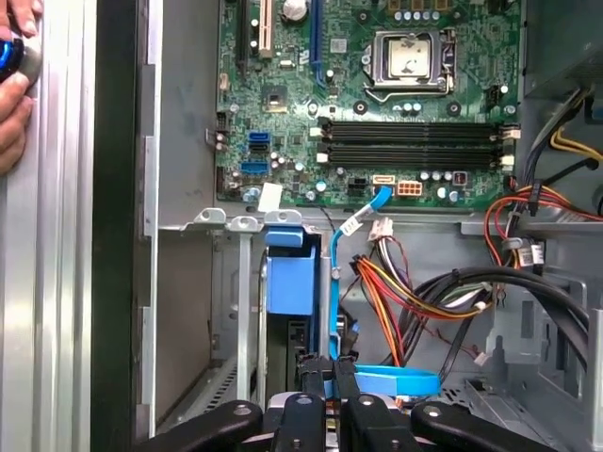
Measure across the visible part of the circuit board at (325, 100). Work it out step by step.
Real span ≈ 24.9 cm
Edge pixels: (218, 98), (516, 105)
Apparent span = √((516 − 218)² + (105 − 98)²) = 298 px
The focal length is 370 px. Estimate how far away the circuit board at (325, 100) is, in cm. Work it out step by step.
Distance from the camera = focal length × real span / apparent span = 370 × 24.9 / 298 = 30.9 cm
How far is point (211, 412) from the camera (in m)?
0.105
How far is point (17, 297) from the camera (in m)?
0.358
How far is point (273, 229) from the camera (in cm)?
17.6
